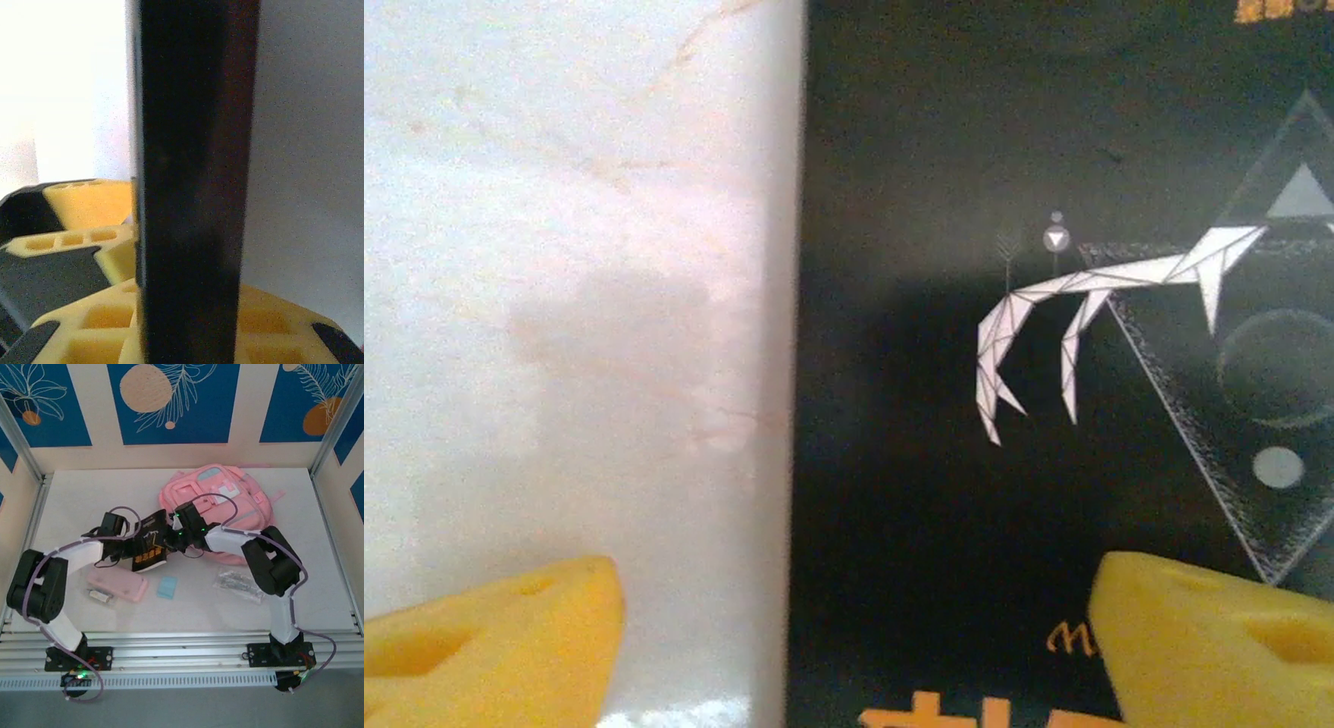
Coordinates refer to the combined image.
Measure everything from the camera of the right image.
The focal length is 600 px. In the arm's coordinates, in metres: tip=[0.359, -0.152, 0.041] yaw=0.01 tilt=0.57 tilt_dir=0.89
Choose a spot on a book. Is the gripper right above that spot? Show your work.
Book: at (1001, 228)
Going straight down, the gripper lands at: (856, 582)
Error right in the image: about 0.019 m
Error up in the image: about 0.055 m
Image right, in the arm's axes = (cos(yaw), sin(yaw)) = (cos(0.01), sin(0.01)) = (1.000, 0.010)
Image up, in the arm's axes = (-sin(yaw), cos(yaw)) = (-0.010, 1.000)
Move = error right * image right + error up * image up = 0.019 * (1.000, 0.010) + 0.055 * (-0.010, 1.000) = (0.018, 0.055) m
Target = tip + move = (0.359, -0.152) + (0.018, 0.055) = (0.377, -0.097) m
Length of the move = sqrt(0.018^2 + 0.055^2) = 0.058 m
Lined up (within 0.02 m)? 0.058 >= 0.02, so no
